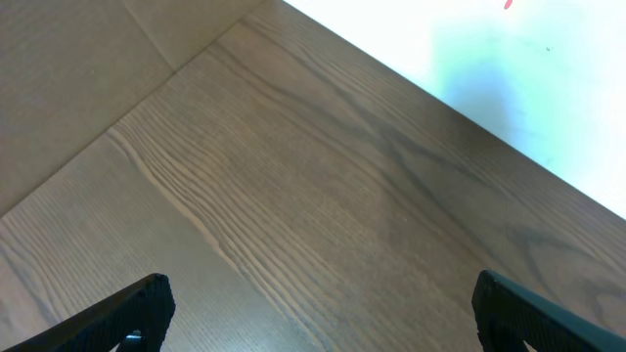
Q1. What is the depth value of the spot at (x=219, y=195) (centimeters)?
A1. 42 centimeters

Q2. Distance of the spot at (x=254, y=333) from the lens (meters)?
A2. 0.36 meters

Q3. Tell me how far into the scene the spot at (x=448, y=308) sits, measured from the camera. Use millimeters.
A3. 358 millimeters

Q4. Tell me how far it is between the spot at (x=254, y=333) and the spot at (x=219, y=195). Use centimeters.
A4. 18 centimeters

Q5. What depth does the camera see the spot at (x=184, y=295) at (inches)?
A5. 15 inches

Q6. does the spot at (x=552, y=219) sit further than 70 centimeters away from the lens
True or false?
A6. False

